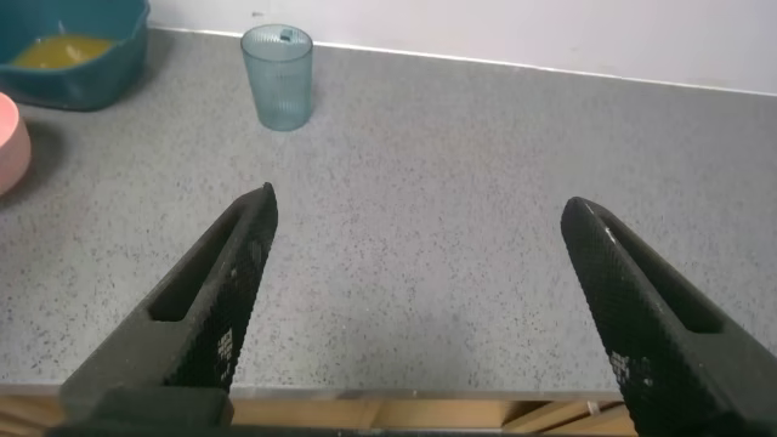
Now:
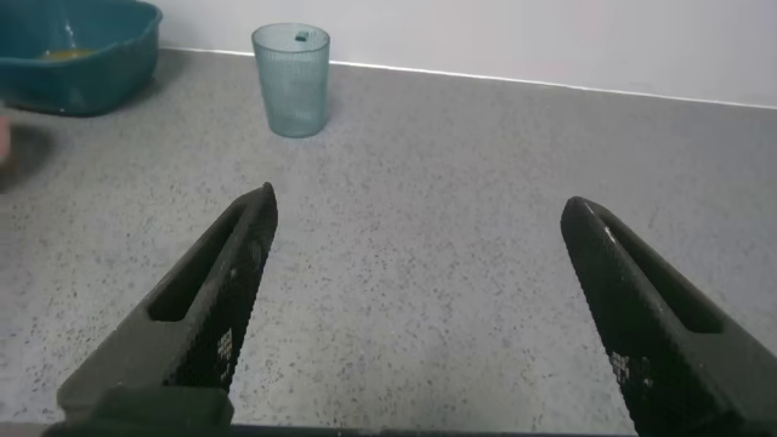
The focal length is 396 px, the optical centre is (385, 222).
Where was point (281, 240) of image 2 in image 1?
[277, 235]
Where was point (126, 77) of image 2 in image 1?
[123, 73]
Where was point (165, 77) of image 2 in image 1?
[156, 63]
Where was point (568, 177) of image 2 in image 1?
[524, 167]
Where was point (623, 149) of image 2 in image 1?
[577, 137]
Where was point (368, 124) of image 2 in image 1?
[349, 114]
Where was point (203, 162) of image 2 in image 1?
[202, 157]
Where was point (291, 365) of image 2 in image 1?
[290, 339]
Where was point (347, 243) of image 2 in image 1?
[332, 235]
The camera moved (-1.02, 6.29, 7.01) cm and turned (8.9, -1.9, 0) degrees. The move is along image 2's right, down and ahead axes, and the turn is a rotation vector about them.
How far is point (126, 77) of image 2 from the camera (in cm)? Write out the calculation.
In image 1: (123, 73)
Lens distortion: small
Without the rotation = (123, 73) rotated by (-8.9, 1.9, 0) degrees = (152, 142)
Disparity in y = 142 - 77 = 65 px
Pixels from centre = 142 - 222 = -80 px
Depth = (focal length * move down - pixels from centre * move ahead) / disparity = (396 * 6.29 - (-80) * 7.01) / 65 = (2490.84 - (-560.8)) / 65 = 3051.64 / 65 = 46.9 cm
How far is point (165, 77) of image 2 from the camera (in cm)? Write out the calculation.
In image 1: (156, 63)
Lens distortion: small
Without the rotation = (156, 63) rotated by (-8.9, 1.9, 0) degrees = (183, 133)
Disparity in y = 133 - 77 = 56 px
Pixels from centre = 133 - 222 = -89 px
Depth = (focal length * move down - pixels from centre * move ahead) / disparity = (396 * 6.29 - (-89) * 7.01) / 56 = (2490.84 - (-623.89)) / 56 = 3114.73 / 56 = 55.6 cm
